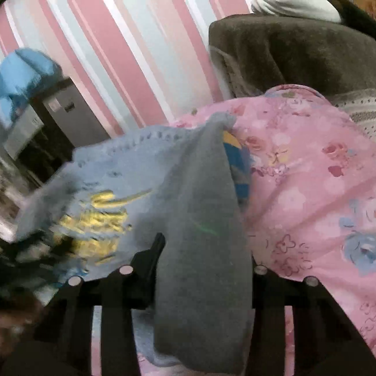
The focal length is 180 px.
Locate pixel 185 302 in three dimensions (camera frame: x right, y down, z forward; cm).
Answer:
(-0.1, 5.0, 6.6)

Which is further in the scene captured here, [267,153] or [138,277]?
[267,153]

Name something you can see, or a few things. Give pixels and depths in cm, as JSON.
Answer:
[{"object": "pink floral sheet", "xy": [322, 188], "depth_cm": 13.4}]

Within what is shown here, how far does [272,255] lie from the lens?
0.117 meters

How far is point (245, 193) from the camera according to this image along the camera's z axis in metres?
0.148

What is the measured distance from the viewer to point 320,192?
13.3cm

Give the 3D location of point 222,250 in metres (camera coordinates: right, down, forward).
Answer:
(0.017, 0.031, 0.083)

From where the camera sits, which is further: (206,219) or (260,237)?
(260,237)

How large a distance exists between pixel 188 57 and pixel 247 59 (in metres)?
0.396

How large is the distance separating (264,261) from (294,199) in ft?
0.211

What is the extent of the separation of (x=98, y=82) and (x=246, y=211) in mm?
836

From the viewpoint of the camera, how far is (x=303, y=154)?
16.9 centimetres

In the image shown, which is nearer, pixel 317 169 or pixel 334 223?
pixel 334 223

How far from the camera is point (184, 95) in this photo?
72.5 centimetres

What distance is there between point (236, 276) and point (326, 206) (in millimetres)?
113

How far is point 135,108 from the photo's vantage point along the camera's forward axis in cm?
75.7

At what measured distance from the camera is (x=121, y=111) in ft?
2.488

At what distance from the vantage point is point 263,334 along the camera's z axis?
41 mm
